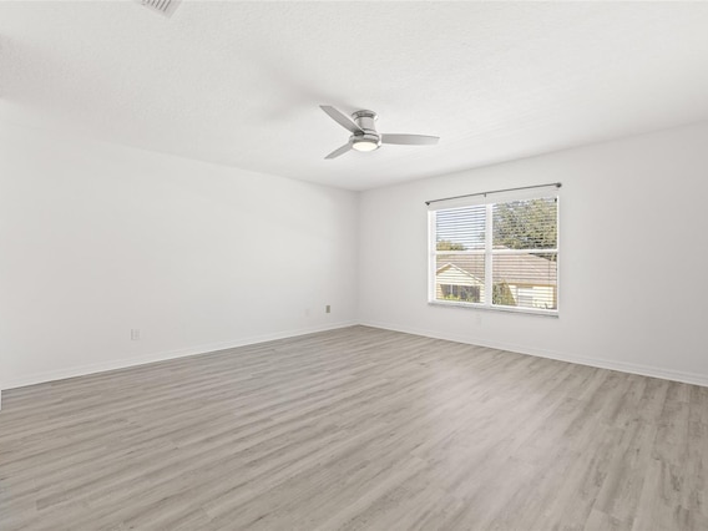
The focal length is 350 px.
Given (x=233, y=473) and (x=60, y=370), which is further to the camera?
(x=60, y=370)

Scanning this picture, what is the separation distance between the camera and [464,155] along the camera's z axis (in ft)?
14.6

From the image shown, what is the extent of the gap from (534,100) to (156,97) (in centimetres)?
321

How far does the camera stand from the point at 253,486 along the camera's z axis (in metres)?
1.92

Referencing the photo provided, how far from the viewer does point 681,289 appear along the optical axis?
3.43m

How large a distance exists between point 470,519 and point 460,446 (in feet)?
2.17

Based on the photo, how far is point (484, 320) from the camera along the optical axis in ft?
16.4

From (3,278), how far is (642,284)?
21.6 feet

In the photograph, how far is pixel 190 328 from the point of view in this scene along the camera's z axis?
476cm

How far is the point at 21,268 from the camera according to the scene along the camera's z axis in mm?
3661

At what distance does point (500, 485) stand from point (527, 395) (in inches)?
58.1

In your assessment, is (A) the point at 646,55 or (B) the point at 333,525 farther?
(A) the point at 646,55

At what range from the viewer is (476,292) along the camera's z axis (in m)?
5.23

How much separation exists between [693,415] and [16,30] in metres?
5.43

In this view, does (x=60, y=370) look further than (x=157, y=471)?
Yes

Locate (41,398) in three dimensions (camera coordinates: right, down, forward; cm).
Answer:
(-280, 119, 327)

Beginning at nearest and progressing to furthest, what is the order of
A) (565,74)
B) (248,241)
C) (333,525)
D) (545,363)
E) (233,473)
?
(333,525), (233,473), (565,74), (545,363), (248,241)

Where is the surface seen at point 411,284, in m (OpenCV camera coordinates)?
(1.02, 0.33, 5.99)

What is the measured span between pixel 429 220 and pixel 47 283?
498 centimetres

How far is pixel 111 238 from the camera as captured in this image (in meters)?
4.18

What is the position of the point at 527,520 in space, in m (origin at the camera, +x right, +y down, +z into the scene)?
(0.82, 1.20, 1.60)

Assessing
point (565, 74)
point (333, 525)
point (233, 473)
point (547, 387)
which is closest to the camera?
point (333, 525)

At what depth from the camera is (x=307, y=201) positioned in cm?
610
